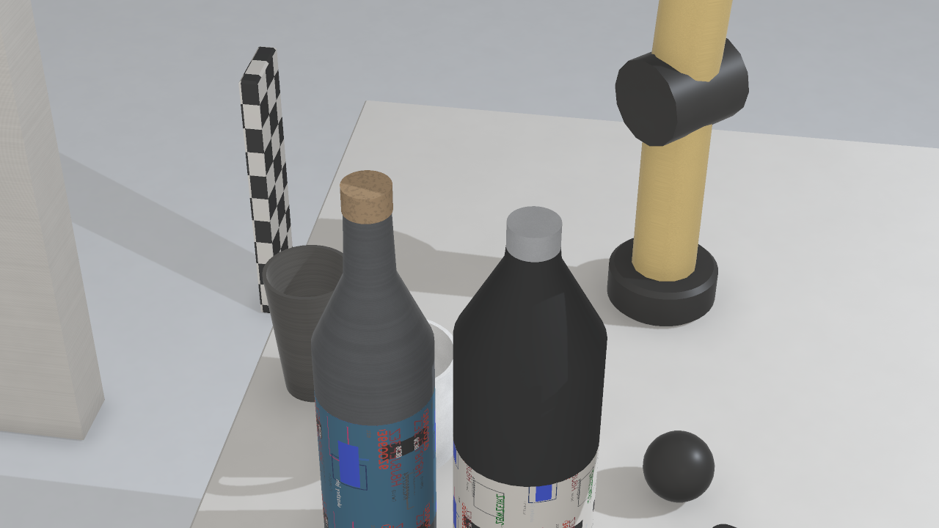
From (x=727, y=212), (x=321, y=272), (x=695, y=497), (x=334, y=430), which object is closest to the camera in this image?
(x=334, y=430)

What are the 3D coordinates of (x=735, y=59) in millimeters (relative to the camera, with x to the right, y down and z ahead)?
(200, -154, 1133)

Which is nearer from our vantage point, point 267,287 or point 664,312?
point 267,287

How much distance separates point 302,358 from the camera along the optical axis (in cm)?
112.7

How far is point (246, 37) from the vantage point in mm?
3426

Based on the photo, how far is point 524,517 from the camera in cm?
88.4

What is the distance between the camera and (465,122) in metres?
1.489

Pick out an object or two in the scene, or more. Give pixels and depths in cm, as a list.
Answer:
- cup (299, 313): 109.5 cm
- bottle (374, 378): 89.6 cm

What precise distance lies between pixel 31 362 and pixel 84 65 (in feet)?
3.977

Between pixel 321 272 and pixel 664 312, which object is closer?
pixel 321 272

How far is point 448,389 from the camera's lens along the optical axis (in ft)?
3.497

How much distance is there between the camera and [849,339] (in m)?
1.222

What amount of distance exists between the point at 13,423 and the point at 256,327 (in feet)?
1.444

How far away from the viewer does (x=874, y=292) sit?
1273mm

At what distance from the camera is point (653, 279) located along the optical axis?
1.227 m

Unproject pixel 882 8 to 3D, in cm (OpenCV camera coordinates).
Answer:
(97.6, -60.4, 355.8)

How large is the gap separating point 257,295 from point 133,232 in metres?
0.318

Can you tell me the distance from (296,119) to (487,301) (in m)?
2.361
